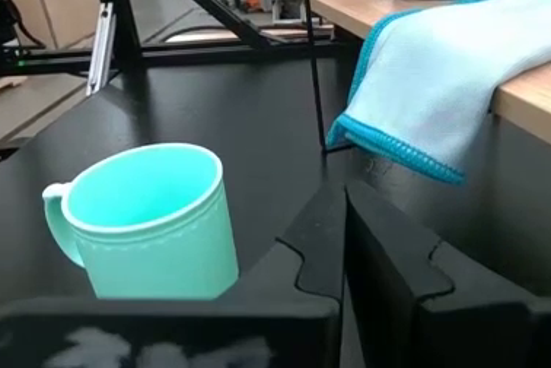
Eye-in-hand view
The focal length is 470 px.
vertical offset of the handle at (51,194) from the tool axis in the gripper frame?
down 8.8 cm
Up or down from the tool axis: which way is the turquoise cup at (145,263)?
down
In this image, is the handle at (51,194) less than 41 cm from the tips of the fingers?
yes
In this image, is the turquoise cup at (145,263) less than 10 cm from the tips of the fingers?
no
